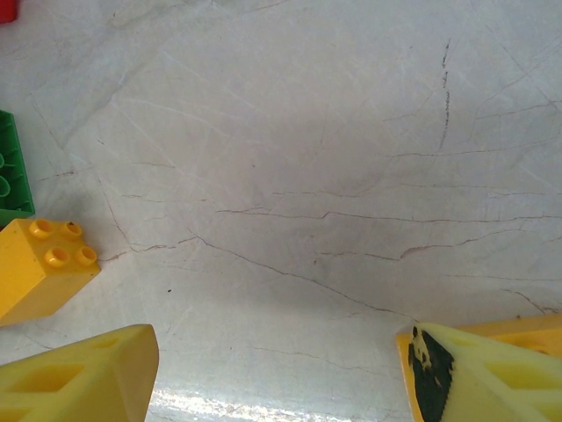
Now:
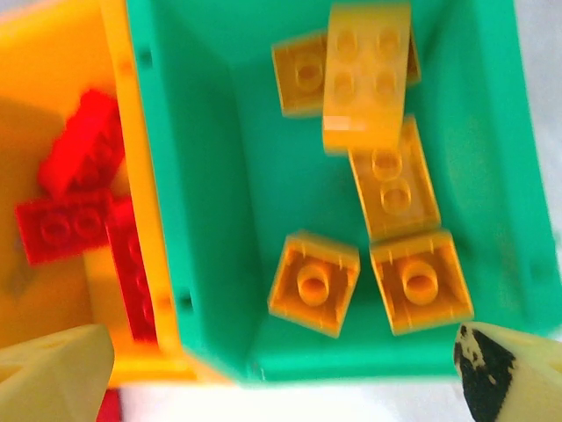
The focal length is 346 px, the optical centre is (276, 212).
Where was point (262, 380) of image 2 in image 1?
out of view
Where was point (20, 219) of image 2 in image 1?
out of view
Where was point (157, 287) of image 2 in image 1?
out of view
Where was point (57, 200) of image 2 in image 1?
out of view
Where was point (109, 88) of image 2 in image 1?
out of view
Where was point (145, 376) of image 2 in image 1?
out of view
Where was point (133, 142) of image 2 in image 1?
out of view
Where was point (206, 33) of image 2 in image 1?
out of view
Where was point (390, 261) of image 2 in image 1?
out of view
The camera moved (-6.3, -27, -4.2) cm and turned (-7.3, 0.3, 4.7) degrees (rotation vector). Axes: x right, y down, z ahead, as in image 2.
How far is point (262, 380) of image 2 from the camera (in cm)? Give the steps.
Same point in image 1: out of view, so can't triangulate
Estimated depth ≈ 15.5 cm
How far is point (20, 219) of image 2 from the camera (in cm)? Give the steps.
Same point in image 1: out of view, so can't triangulate
Estimated depth ≈ 18.1 cm
